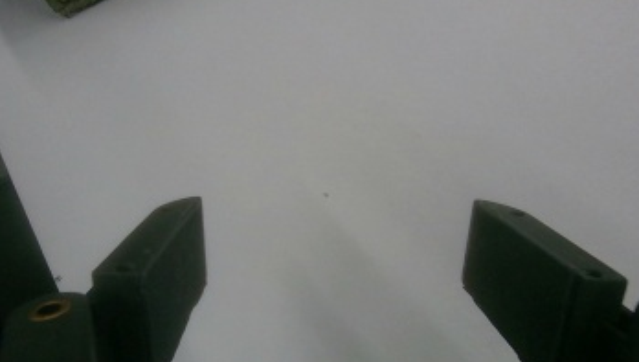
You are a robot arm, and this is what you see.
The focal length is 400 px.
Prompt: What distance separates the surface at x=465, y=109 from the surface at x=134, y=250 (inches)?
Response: 8.0

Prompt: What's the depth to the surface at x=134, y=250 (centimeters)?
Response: 7.3

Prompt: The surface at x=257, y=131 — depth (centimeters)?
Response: 23.3

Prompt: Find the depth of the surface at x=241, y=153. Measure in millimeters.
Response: 225

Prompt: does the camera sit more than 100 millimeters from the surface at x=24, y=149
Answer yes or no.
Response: Yes

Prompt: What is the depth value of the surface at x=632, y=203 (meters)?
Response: 0.192

